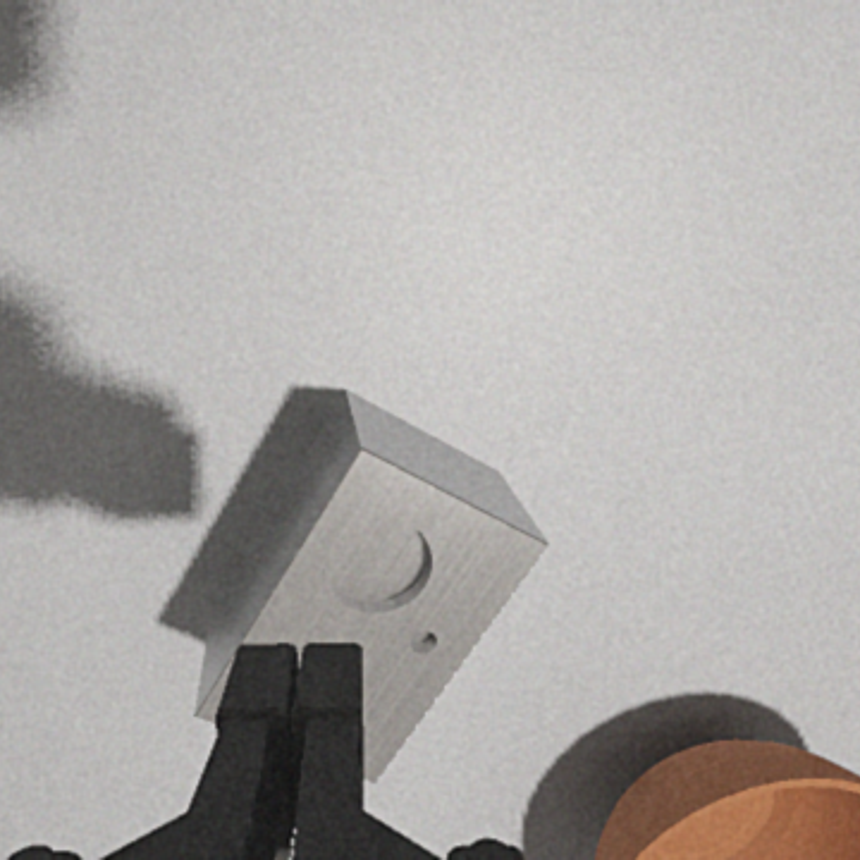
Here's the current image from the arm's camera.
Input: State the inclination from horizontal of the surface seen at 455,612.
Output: Roughly 0 degrees
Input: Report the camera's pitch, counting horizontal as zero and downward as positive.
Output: Roughly 67 degrees
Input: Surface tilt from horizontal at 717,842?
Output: Roughly 2 degrees
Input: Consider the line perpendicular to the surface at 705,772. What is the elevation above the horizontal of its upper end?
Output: Roughly 20 degrees
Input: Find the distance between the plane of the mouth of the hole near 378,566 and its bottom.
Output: Roughly 0.2 in
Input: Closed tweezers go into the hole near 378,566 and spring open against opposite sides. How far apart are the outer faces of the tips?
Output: Roughly 1.0 in
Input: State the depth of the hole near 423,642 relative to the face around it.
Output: Roughly 0.2 in
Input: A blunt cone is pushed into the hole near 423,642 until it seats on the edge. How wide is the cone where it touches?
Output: Roughly 0.3 in
